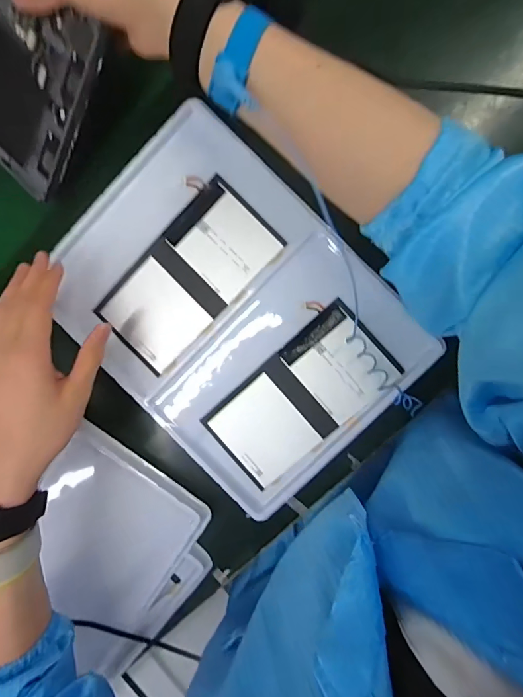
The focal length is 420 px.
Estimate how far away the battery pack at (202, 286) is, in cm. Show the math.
Opposite edges: (251, 209), (121, 341)
Physical size: about 17.3 cm
Size in pixels = sqrt((251 - 121)^2 + (341 - 209)^2) = 185 px
Distance from the camera = focal length * physical size / size in pixels = 420 * 17.3 / 185 = 39.3 cm
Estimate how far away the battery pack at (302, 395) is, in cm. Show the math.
Opposite edges: (235, 462), (370, 339)
Physical size: about 17.0 cm
Size in pixels = sqrt((370 - 235)^2 + (462 - 339)^2) = 183 px
Distance from the camera = focal length * physical size / size in pixels = 420 * 17.0 / 183 = 39.0 cm
